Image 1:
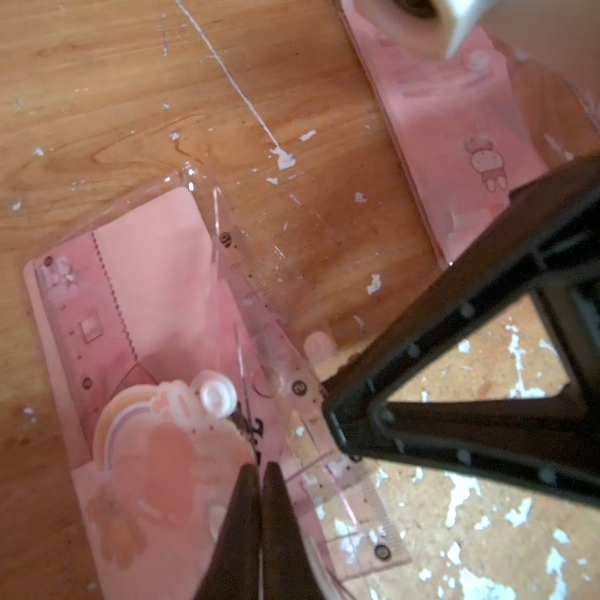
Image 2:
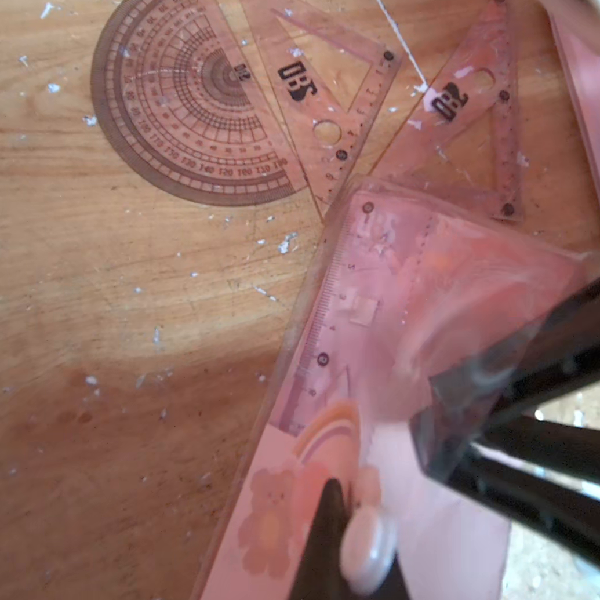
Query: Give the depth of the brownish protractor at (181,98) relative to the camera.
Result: 5.7in
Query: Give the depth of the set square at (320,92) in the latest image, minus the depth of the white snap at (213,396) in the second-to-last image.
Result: 1.1in
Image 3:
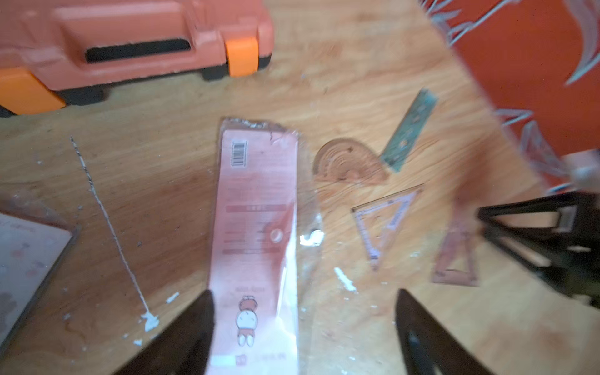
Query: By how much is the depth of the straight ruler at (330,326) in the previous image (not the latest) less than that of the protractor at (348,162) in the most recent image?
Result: 4.4in
